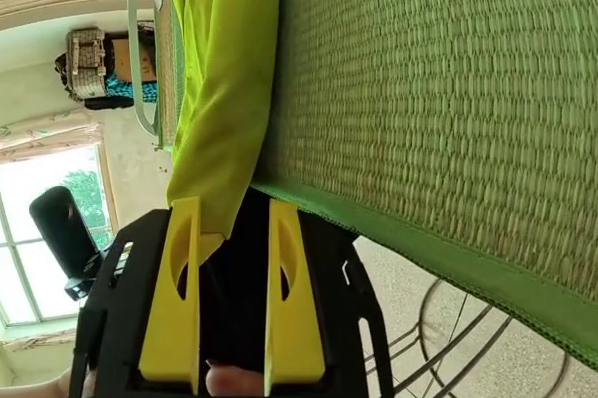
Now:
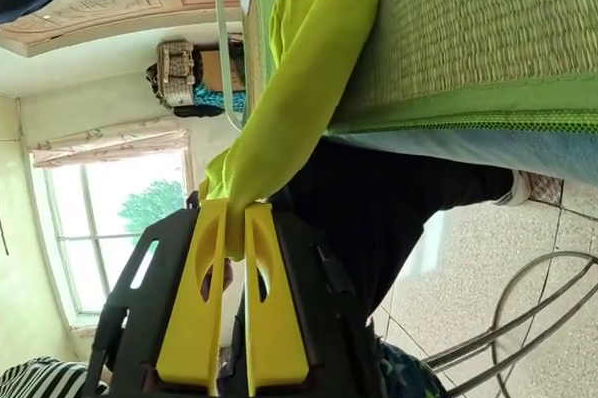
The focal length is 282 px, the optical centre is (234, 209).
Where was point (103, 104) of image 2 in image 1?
[10, 99]
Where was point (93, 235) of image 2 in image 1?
[9, 242]
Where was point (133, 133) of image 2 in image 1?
[42, 129]
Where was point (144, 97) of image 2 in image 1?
[53, 90]
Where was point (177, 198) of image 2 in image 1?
[93, 195]
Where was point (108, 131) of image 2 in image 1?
[16, 128]
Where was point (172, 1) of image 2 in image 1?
out of view
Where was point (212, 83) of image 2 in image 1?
[124, 73]
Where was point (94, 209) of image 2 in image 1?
[7, 214]
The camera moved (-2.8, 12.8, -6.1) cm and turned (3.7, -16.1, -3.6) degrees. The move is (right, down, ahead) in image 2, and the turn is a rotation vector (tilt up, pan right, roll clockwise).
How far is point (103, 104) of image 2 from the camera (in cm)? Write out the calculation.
Same point in image 1: (10, 99)
Lens distortion: too large to triangulate
Estimated depth ~ 355.5 cm
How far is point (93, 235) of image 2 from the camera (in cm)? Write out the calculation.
Same point in image 1: (9, 242)
Lens distortion: too large to triangulate
Estimated depth ~ 425.6 cm
